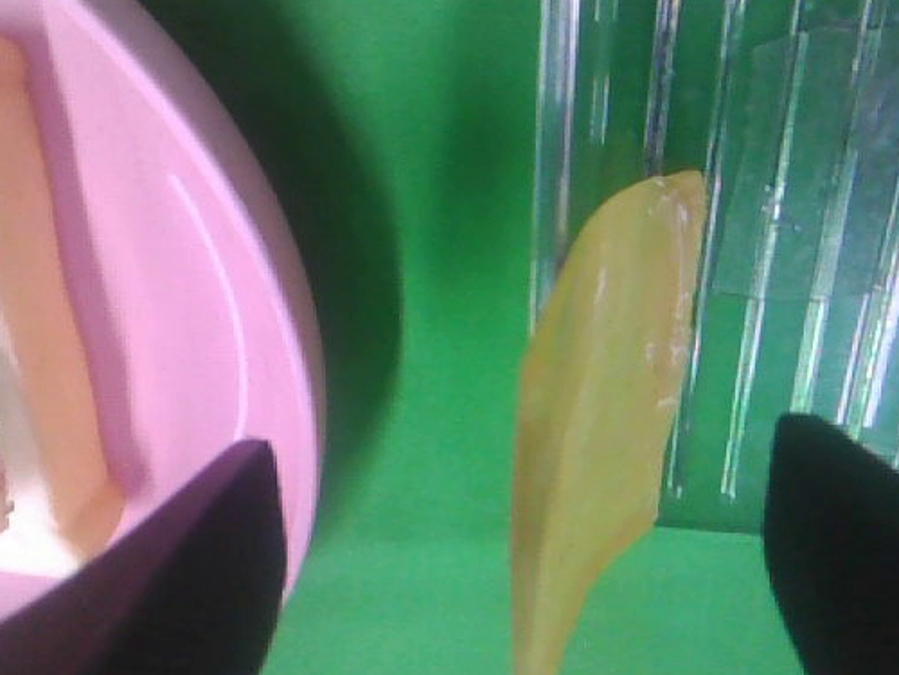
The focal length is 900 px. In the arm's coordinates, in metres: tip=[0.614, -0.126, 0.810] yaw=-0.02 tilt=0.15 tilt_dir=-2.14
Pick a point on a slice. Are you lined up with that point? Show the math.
Slice: at (605, 364)
Where the gripper would land: (526, 266)
Offset right in the picture ≈ 0.014 m
Offset up in the picture ≈ 0.001 m
Picture right, in the arm's axes = (cos(yaw), sin(yaw)) = (cos(-0.02), sin(-0.02)) = (1.000, -0.020)
Picture up, in the arm's axes = (-sin(yaw), cos(yaw)) = (0.020, 1.000)
Move = offset right × picture right + offset up × picture up = 0.014 × (1.000, -0.020) + 0.001 × (0.020, 1.000) = (0.014, 0.001) m
Target = tip + move = (0.614, -0.126) + (0.014, 0.001) = (0.628, -0.125) m
Length of the move = √(0.014² + 0.001²) = 0.014 m
Lined up (within 0.02 m)? 0.014 < 0.02, so yes
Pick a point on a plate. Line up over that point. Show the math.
Plate: at (180, 260)
Where the gripper would land: (526, 266)
Offset right in the picture ≈ -0.069 m
Offset up in the picture ≈ -0.002 m
Picture right, in the arm's axes = (cos(yaw), sin(yaw)) = (cos(-0.02), sin(-0.02)) = (1.000, -0.020)
Picture up, in the arm's axes = (-sin(yaw), cos(yaw)) = (0.020, 1.000)
Move = offset right × picture right + offset up × picture up = -0.069 × (1.000, -0.020) + (-0.002) × (0.020, 1.000) = (-0.069, -0.001) m
Target = tip + move = (0.614, -0.126) + (-0.069, -0.001) = (0.545, -0.127) m
Length of the move = √((-0.069)² + (-0.001)²) = 0.069 m
Lined up already (within 0.02 m)? 0.069 ≥ 0.02, so no
